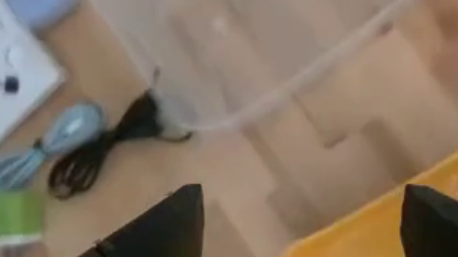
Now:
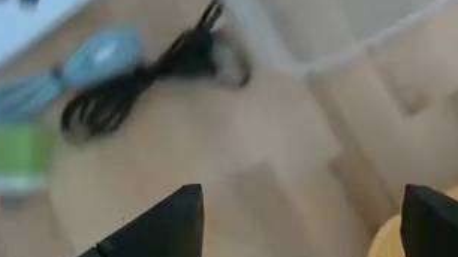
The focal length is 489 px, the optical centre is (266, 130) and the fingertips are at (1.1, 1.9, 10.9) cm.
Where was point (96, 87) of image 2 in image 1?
[72, 152]
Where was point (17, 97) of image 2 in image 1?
[11, 167]
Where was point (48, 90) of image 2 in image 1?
[34, 159]
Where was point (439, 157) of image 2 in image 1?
[358, 179]
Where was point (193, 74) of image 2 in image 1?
[145, 135]
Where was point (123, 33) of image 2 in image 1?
[89, 106]
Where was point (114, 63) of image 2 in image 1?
[84, 131]
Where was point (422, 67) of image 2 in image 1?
[337, 104]
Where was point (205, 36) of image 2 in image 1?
[150, 102]
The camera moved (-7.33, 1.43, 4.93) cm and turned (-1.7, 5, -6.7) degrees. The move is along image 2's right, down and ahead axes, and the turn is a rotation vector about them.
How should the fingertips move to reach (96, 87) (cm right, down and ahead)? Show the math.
In image 1: (72, 152)
Lens distortion: small
Corrected for the turn = (72, 152) rotated by (1.7, -5, 6.7) degrees = (20, 112)
Disparity in x = 20 - 96 = -76 px
Pixels from centre = 20 - 266 = -246 px
Depth = (focal length * move right - pixels from centre * move ahead) / disparity = (489 * (-7.33) - (-246) * 4.93) / (-76) = (-3584.37 - (-1212.78)) / (-76) = -2371.59 / (-76) = 31.2 cm
Right of the camera = (x - centre x) * depth / focal length = (96 - 266) * 31.2 / 489 = -10.8 cm
Down from the camera = (y - centre y) * depth / focal length = (87 - 130) * 31.2 / 489 = -2.7 cm
From the fingertips = (right, down, depth) - fingertips = (-10.8, -2.7, 31.2) - (1.1, 1.9, 10.9) = (-11.9, -4.6, 20.3) cm
Between the fingers? no
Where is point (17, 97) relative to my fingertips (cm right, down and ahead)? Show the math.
In image 1: (11, 167)
Lens distortion: small
Corrected for the turn = (11, 167) rotated by (1.7, -5, 6.7) degrees = (-48, 120)
Disparity in x = -48 - 17 = -65 px
Pixels from centre = -48 - 266 = -314 px
Depth = (focal length * move right - pixels from centre * move ahead) / disparity = (489 * (-7.33) - (-314) * 4.93) / (-65) = (-3584.37 - (-1548.02)) / (-65) = -2036.35 / (-65) = 31.3 cm
Right of the camera = (x - centre x) * depth / focal length = (17 - 266) * 31.3 / 489 = -15.9 cm
Down from the camera = (y - centre y) * depth / focal length = (97 - 130) * 31.3 / 489 = -2.1 cm
From the fingertips = (right, down, depth) - fingertips = (-15.9, -2.1, 31.3) - (1.1, 1.9, 10.9) = (-17.0, -4.0, 20.4) cm
Between the fingers? no
